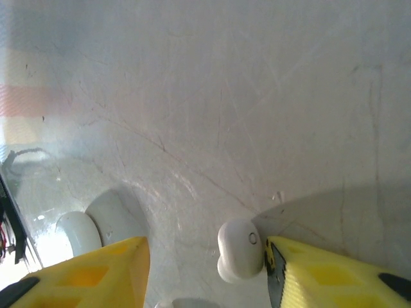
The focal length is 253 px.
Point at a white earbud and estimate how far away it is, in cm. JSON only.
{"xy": [239, 258], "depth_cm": 9.0}
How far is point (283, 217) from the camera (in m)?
0.089
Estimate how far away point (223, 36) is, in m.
0.096
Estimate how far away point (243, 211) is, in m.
0.100
